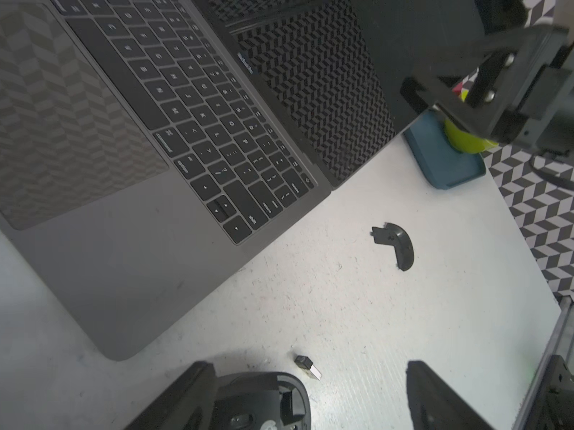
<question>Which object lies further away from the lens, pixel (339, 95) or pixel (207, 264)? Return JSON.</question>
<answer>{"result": "pixel (339, 95)"}</answer>
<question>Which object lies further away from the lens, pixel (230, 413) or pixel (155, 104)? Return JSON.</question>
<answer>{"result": "pixel (155, 104)"}</answer>
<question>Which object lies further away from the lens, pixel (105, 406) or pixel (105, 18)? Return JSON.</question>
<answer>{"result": "pixel (105, 18)"}</answer>
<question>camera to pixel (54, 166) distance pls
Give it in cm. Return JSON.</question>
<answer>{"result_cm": 13.9}</answer>
